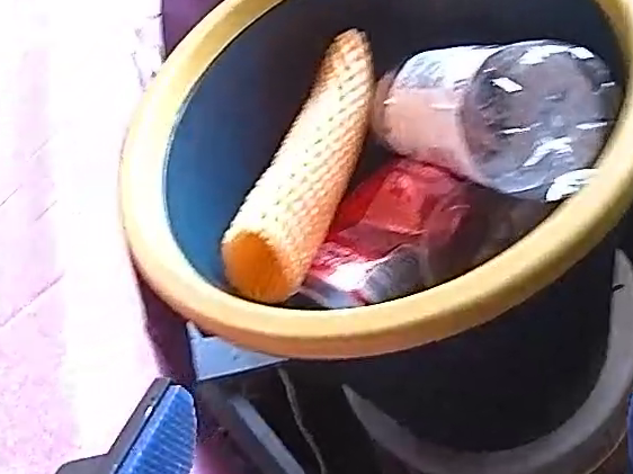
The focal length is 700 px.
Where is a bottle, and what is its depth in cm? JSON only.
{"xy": [518, 121], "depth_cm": 25.2}
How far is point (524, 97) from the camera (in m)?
0.249
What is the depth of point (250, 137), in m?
0.362
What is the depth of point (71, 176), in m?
0.226
